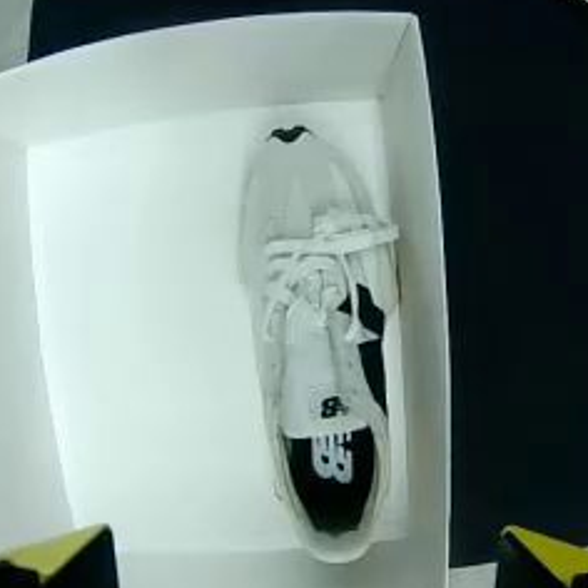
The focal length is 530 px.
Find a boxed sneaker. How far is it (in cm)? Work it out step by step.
Position in the image: (327, 352)
Edges: (255, 343), (382, 343)
Size in the image = 382 - 255 = 127 px
True size ≈ 8.4 cm
Depth = focal length × true size / size in the image = 530 × 8.4 / 127 = 35.1 cm
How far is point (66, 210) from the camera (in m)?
0.39
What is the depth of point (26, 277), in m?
0.39
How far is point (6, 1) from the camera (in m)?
1.06
